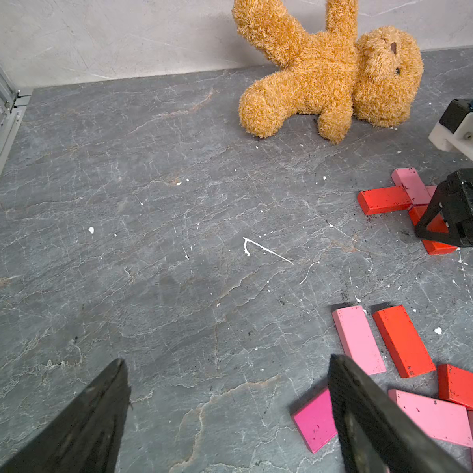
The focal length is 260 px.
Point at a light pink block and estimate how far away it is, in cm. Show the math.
Pixel: (355, 334)
Endpoints: (343, 347), (373, 335)
Apparent span = √((373 − 343)² + (347 − 335)²) = 32 px
Actual span ≈ 3.3 cm
Distance = focal length × actual span ÷ apparent span = 260 × 3.3 ÷ 32 = 26.8 cm
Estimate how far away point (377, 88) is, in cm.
39.5
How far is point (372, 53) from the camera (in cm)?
37.6
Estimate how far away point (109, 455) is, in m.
0.08
